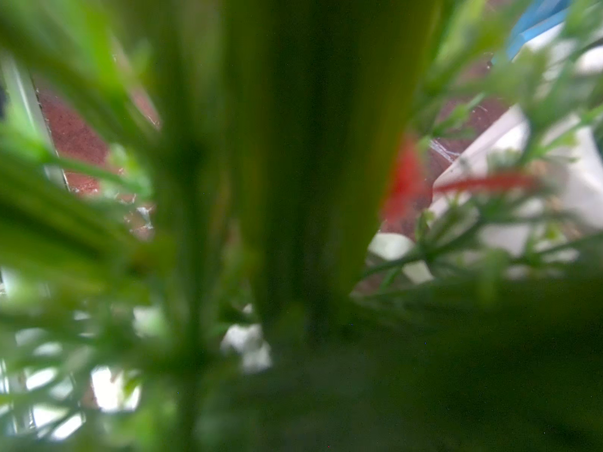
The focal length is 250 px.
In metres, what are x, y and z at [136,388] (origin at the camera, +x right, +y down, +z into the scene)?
(-0.050, 0.046, 0.076)

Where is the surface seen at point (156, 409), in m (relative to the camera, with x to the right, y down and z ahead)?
(-0.042, 0.049, 0.072)

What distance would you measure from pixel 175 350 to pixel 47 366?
0.165 feet

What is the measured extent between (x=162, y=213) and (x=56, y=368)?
0.230 feet

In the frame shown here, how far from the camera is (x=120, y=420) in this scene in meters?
0.066

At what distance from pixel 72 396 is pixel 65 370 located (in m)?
0.044

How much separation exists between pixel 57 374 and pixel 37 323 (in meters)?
0.028

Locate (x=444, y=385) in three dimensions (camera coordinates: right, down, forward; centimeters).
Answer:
(3.6, 3.7, 6.5)

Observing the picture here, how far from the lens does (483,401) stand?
6.4 centimetres

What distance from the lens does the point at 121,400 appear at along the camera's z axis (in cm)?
7.5

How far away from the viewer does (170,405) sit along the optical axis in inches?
2.86

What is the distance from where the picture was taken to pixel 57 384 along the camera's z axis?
0.361ft

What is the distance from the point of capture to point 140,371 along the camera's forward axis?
0.076 metres

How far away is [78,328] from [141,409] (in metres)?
0.030

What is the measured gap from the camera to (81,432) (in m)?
0.065

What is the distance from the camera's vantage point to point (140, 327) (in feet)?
0.255

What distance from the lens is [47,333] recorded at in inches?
3.09
